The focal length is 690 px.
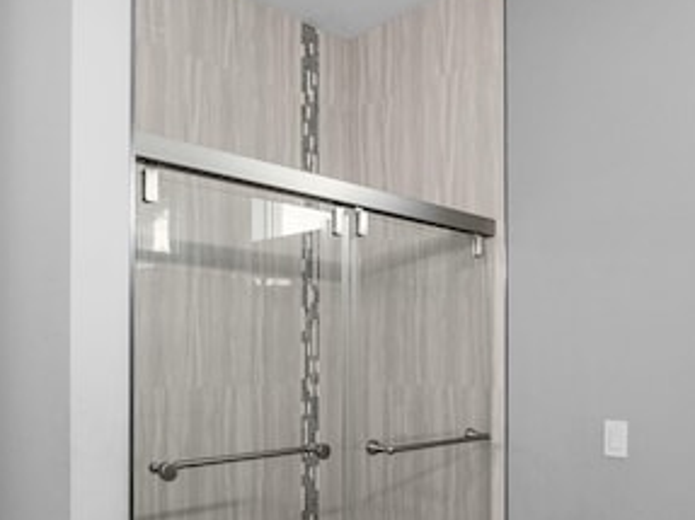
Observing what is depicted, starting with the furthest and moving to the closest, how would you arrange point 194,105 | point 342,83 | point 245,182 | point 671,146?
point 342,83 → point 194,105 → point 671,146 → point 245,182

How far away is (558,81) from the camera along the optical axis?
2.50 metres

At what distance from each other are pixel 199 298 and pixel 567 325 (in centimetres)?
123

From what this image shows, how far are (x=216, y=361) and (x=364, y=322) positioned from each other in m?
0.49

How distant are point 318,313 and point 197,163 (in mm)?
665

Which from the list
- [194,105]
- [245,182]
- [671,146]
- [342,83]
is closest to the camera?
[245,182]

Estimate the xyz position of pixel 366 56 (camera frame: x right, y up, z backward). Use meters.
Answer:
(0.06, 0.85, -3.14)

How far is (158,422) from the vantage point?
1.83 meters

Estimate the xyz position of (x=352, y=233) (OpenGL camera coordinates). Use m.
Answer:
(0.00, 0.07, -2.16)

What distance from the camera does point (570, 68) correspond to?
247cm

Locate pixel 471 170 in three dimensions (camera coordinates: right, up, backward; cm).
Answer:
(45, 31, -271)

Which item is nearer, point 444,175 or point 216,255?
point 216,255

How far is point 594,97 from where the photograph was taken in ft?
7.87

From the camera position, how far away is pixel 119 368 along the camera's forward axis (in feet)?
4.50

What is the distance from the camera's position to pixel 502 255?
8.41 ft

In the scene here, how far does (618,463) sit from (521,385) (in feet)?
1.34

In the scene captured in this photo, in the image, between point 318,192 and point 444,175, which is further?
point 444,175

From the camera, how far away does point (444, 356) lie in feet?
8.08

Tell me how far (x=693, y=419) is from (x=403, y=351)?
88 centimetres

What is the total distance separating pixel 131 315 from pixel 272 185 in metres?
0.63

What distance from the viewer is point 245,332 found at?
2072 millimetres

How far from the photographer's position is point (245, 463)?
83.4 inches

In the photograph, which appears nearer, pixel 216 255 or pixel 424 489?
pixel 216 255
